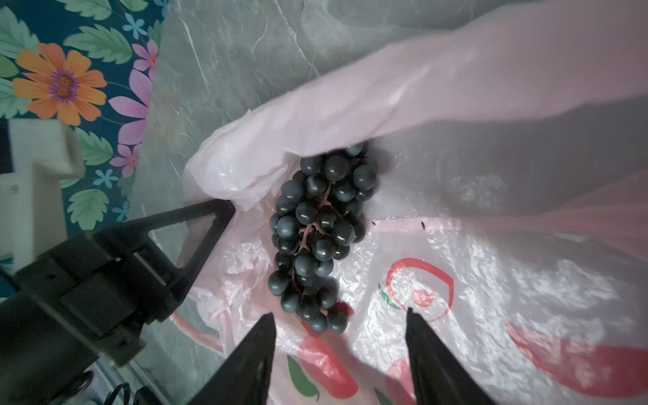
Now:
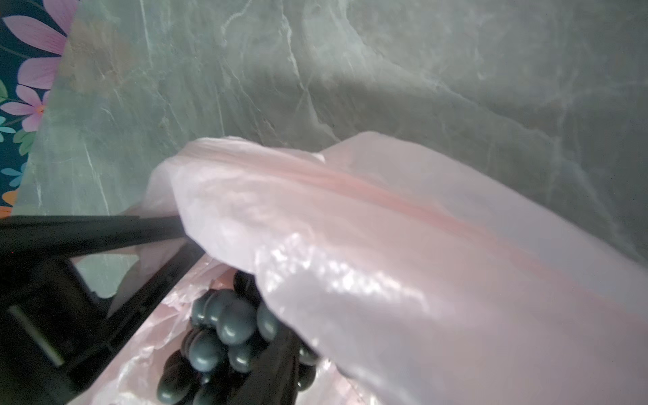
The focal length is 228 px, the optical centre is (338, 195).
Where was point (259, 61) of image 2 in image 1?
[279, 60]
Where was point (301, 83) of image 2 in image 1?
[309, 62]
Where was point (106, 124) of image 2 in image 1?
[184, 142]
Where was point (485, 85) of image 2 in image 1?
[422, 16]
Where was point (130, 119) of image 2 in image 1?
[200, 132]
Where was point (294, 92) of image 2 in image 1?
[305, 69]
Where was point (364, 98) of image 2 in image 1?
[350, 54]
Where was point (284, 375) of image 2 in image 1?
on the gripper
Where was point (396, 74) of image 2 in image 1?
[366, 32]
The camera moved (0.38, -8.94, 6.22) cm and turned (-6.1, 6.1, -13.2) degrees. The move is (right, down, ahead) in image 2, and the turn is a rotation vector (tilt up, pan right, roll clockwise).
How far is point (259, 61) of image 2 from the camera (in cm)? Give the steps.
Match in image 1: (279, 60)
Lens distortion: small, but non-square pixels can throw off triangulation
Estimated depth ≈ 16.9 cm
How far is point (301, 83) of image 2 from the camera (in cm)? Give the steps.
Match in image 1: (309, 62)
Lens distortion: small, but non-square pixels can throw off triangulation
Estimated depth ≈ 15.8 cm
